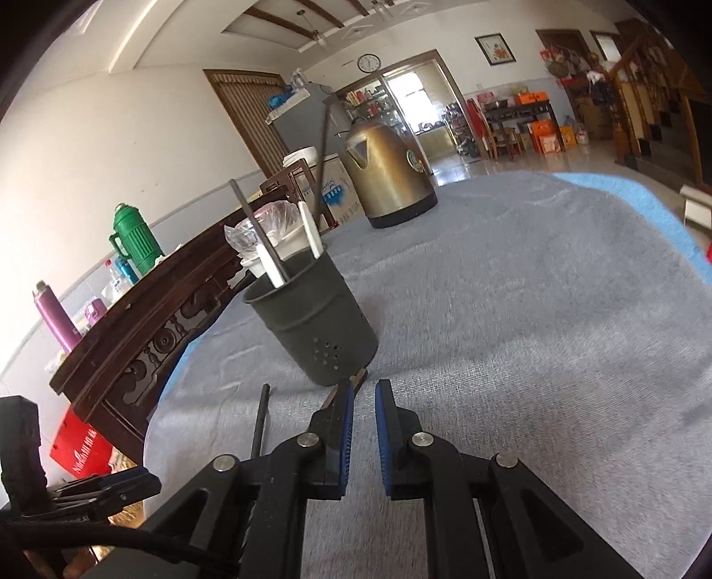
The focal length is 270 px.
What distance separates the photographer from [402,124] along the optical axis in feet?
11.587

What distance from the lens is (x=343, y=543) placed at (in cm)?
10.1

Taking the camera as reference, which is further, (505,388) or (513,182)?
(513,182)

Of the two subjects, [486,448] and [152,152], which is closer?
[486,448]

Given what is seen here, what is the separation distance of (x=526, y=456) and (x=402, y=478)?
81mm

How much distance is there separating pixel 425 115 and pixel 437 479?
16.087 feet

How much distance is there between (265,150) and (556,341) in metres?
2.924

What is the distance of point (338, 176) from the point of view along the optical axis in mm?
2244

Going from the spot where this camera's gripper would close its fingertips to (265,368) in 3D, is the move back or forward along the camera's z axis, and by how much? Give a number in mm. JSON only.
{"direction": "forward", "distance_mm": 143}

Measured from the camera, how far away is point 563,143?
234.8 cm

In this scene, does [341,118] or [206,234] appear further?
[341,118]

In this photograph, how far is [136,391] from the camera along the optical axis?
41.7 centimetres

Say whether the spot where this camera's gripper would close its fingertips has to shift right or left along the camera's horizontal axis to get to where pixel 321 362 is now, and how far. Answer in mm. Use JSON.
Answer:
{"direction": "left", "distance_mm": 32}

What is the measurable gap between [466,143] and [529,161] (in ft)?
5.053

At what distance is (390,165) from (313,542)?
0.544 metres

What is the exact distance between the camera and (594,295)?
0.461 feet

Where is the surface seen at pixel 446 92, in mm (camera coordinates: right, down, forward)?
(1345, -3489, 3103)

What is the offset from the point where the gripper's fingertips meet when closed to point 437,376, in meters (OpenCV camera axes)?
(0.049, 0.005, 0.042)

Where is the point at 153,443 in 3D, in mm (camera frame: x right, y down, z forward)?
(-274, 172, 253)

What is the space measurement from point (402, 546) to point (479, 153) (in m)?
4.789

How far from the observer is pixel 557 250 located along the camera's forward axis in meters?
0.196

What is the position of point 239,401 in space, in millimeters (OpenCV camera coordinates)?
(-121, 88, 244)

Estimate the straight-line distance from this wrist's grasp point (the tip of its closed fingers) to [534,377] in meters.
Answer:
0.099

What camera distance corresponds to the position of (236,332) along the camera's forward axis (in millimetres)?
401

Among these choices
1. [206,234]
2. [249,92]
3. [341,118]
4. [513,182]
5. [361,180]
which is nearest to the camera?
[513,182]

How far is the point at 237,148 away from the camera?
77.59 inches

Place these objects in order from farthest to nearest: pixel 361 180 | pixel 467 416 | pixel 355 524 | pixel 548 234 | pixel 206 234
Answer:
pixel 206 234 → pixel 361 180 → pixel 548 234 → pixel 467 416 → pixel 355 524
